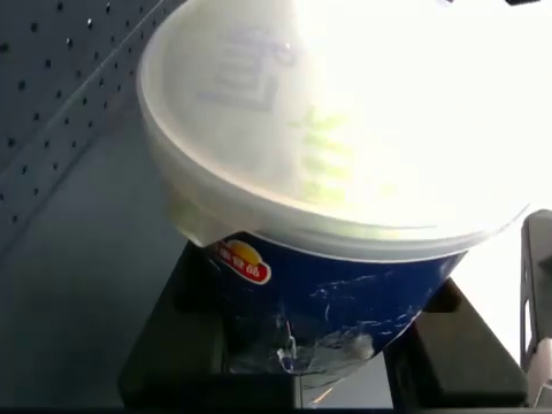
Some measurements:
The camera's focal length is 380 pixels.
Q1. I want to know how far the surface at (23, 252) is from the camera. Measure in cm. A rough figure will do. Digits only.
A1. 26

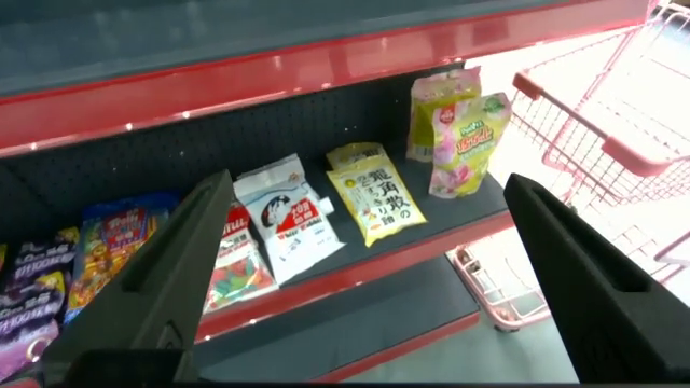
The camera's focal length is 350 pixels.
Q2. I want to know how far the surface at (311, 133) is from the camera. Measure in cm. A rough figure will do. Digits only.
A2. 76

